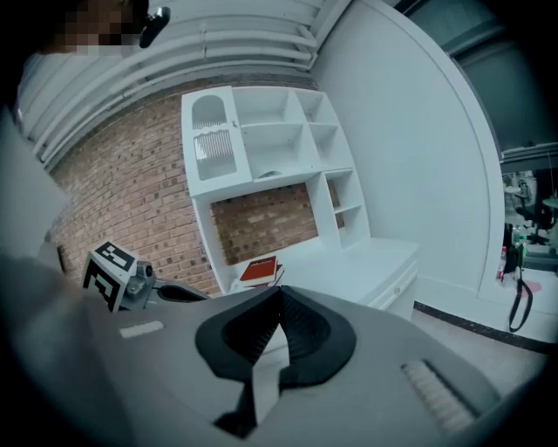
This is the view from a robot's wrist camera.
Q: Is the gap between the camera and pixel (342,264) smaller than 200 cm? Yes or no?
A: yes
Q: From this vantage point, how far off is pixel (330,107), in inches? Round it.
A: ~30 in
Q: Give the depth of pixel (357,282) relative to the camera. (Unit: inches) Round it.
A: ~17 in
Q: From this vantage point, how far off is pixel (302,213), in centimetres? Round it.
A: ~101 cm
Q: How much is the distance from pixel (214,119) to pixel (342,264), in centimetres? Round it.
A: ~100 cm
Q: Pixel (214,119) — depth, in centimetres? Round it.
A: ~54 cm
